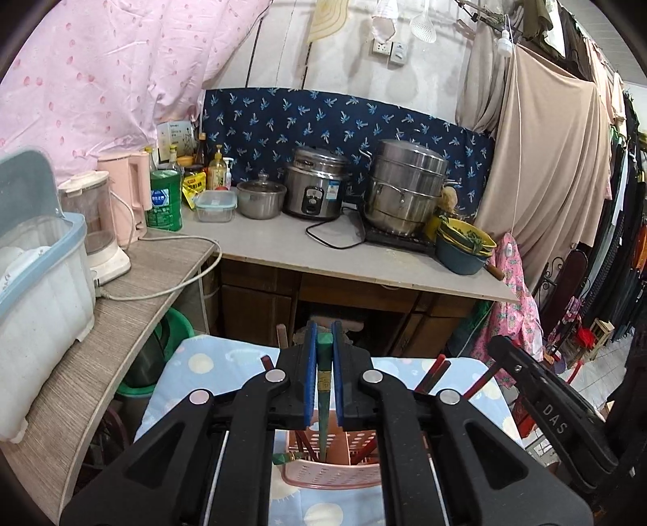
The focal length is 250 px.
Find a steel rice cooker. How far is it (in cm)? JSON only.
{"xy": [316, 184], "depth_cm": 86.0}
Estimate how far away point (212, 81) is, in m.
0.888
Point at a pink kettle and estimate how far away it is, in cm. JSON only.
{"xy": [129, 189], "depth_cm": 46.1}
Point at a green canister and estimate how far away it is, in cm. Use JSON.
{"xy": [164, 200], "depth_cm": 60.1}
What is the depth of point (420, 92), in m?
0.977
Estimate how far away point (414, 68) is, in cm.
91.0
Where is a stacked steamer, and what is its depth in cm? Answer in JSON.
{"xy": [404, 187], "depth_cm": 75.8}
